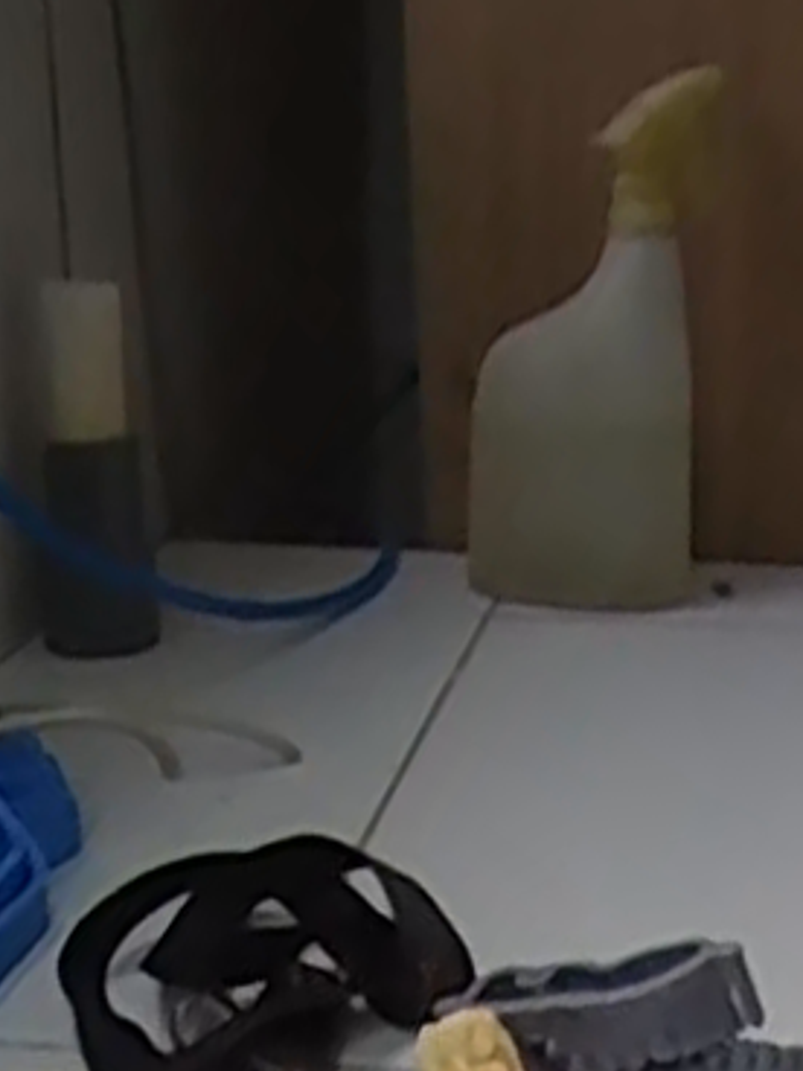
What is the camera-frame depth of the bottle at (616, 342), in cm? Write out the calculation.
Edge pixels: (642, 89), (606, 608)
True size parallel to the image plane ≈ 24.1 cm
Size in pixels = √((642 − 606)² + (608 − 89)²) = 520 px
Focal length ≈ 1820 px
Depth = focal length × true size / size in pixels = 1820 × 24.1 / 520 = 84.3 cm
